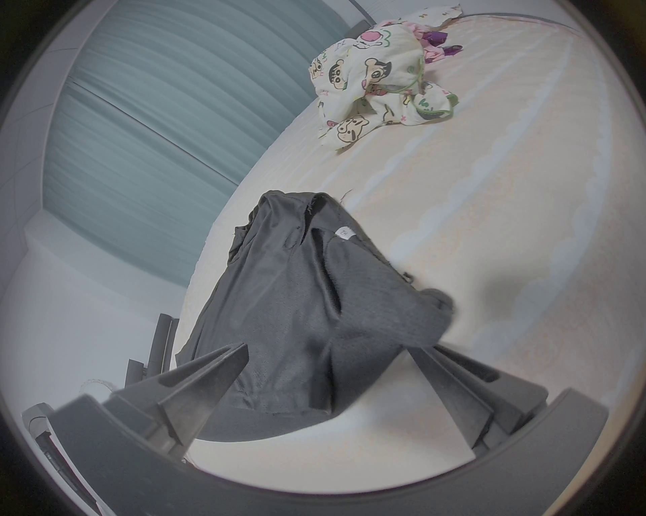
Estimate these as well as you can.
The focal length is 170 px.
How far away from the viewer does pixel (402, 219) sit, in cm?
About 12.0 cm from the camera.
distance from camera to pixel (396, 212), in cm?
12.6 cm, roughly.
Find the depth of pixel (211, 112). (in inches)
Its depth is about 37.6 in.
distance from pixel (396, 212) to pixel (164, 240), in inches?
It's about 90.6 in.
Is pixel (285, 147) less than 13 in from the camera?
No.
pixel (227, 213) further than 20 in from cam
Yes.
